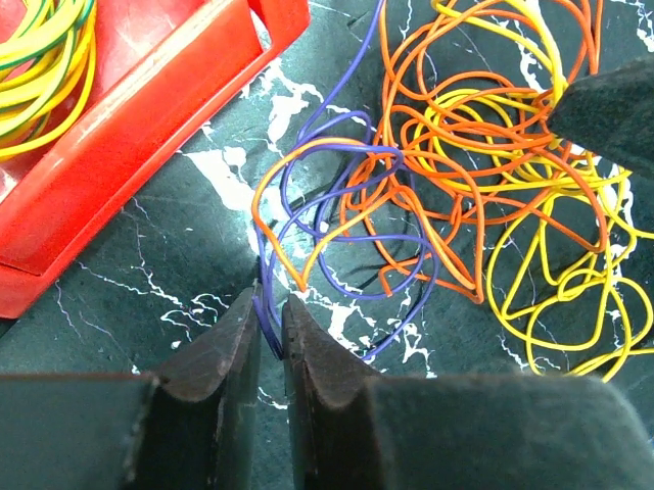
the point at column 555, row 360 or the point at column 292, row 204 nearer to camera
the point at column 292, row 204

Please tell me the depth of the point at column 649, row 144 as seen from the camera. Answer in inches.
about 3.4 inches

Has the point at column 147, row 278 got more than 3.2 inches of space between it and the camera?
yep

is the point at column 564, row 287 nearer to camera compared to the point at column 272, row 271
nope

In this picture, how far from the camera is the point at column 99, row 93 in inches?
about 5.2 inches

